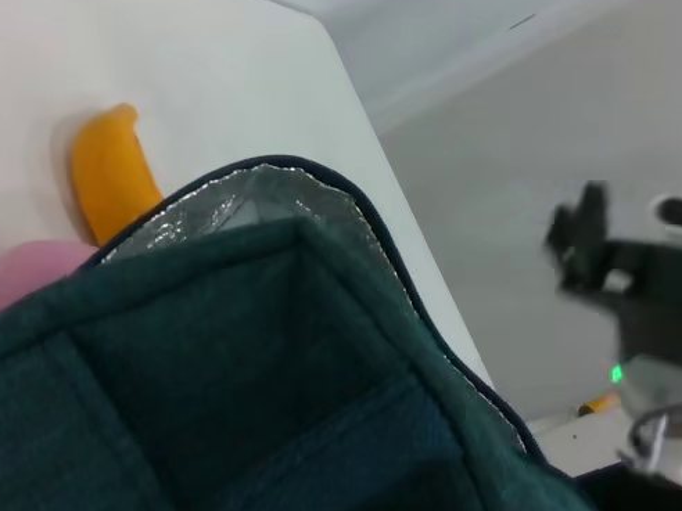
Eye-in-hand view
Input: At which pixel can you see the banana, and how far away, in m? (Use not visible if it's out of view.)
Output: (112, 179), 0.420m
